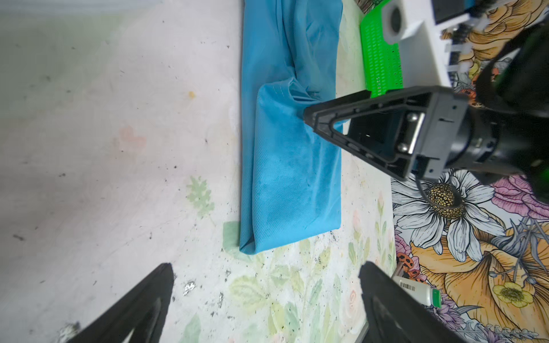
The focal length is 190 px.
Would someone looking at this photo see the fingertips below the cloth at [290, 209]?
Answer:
Yes.
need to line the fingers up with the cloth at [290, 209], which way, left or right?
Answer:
Pretty sure it's right.
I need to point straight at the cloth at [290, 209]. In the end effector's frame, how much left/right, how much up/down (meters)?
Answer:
Move the gripper 0.029 meters to the right and 0.053 meters down.
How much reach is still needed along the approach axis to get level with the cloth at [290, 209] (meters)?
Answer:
Roughly 0.114 meters.
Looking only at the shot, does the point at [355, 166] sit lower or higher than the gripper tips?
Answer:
In the shot, the point at [355, 166] appears higher than the gripper tips.
